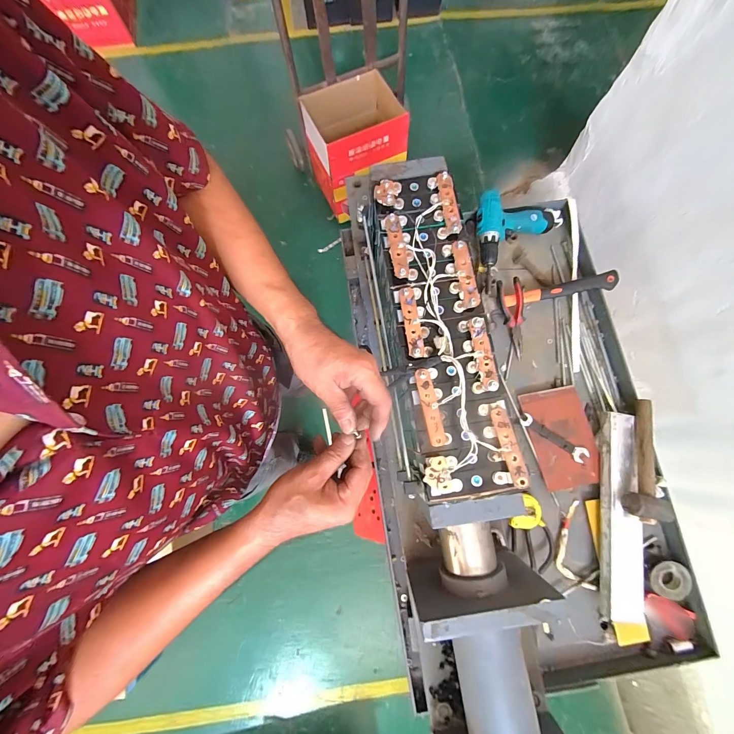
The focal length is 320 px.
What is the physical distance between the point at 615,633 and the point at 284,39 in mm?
1930

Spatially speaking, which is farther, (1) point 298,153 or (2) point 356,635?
(1) point 298,153

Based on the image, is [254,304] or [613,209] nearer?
[254,304]

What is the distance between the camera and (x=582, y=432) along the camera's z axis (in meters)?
0.71

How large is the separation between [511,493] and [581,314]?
57.6 centimetres

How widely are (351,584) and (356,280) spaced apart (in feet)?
4.01

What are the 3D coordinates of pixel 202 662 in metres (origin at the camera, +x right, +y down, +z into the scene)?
(-0.659, 1.183, 1.264)

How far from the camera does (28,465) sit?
156mm

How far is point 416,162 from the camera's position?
0.53m

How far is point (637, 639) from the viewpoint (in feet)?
2.06

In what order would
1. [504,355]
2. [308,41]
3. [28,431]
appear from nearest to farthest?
[28,431] → [504,355] → [308,41]

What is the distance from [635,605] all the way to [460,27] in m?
2.66

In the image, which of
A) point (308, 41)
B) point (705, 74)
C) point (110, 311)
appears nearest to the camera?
point (110, 311)

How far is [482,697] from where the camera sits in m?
0.42

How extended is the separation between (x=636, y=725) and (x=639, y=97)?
2321mm

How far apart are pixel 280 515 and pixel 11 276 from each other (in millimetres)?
260

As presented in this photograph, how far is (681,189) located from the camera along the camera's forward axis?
106.6 centimetres

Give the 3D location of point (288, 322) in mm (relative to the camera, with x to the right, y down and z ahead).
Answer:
(-84, -48, 337)

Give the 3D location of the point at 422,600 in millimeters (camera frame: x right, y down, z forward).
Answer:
(81, 338, 458)

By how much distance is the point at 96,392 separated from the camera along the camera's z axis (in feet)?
0.60

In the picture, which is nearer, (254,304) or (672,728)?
(254,304)

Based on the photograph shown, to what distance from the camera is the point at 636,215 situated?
1.20 m

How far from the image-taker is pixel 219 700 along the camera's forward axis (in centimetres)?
122.8
